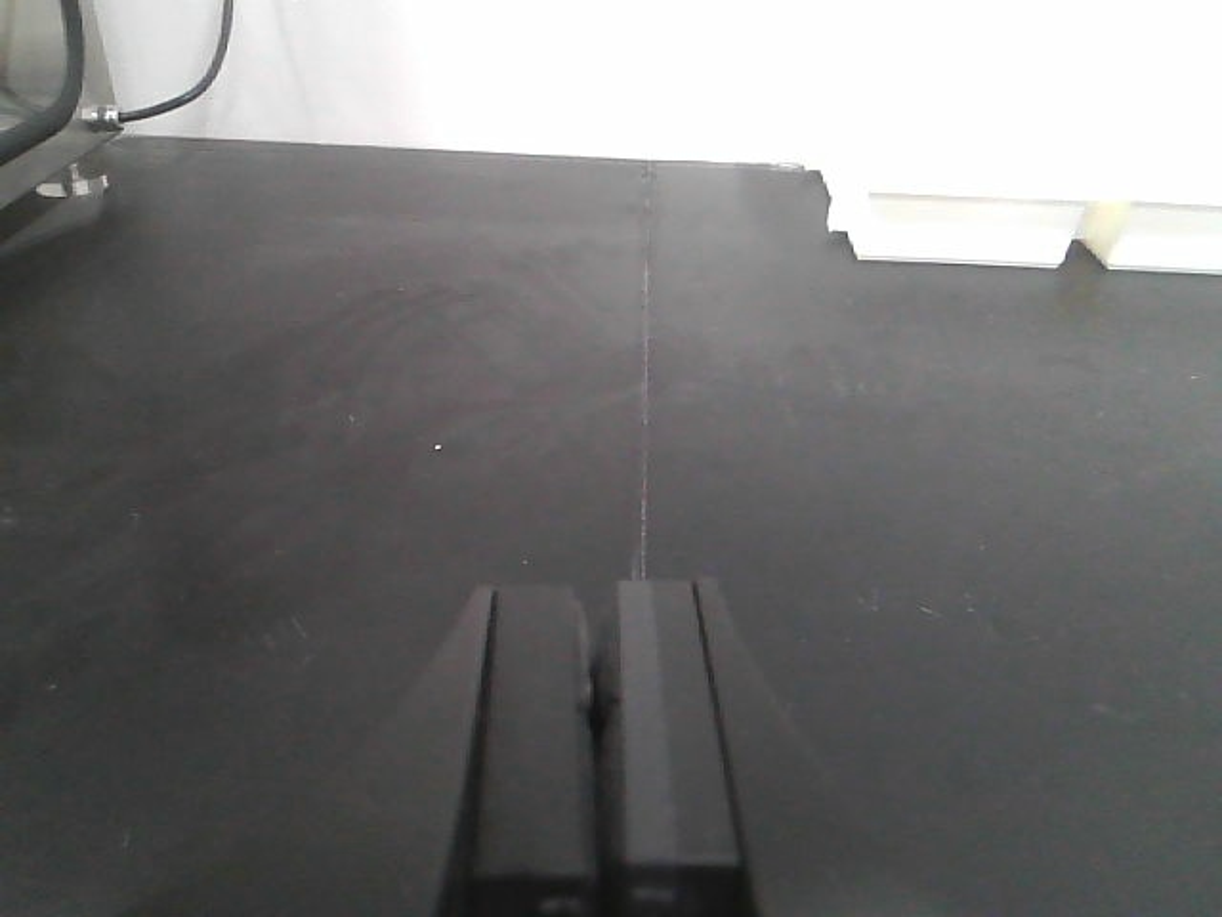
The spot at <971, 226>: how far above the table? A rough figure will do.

It's 27 millimetres up.

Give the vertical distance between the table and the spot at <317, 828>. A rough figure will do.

It's 170 millimetres up.

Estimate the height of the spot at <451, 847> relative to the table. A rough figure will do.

It's 171 millimetres up.

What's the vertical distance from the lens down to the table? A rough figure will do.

It's 235 millimetres up.

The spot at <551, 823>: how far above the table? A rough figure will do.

Its height is 166 millimetres.

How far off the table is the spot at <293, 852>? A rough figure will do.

Its height is 172 millimetres.

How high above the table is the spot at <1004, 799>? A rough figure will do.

Its height is 0 millimetres.

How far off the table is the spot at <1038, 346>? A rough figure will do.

It's 0 millimetres up.

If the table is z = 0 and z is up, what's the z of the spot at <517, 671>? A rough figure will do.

Its height is 162 millimetres.

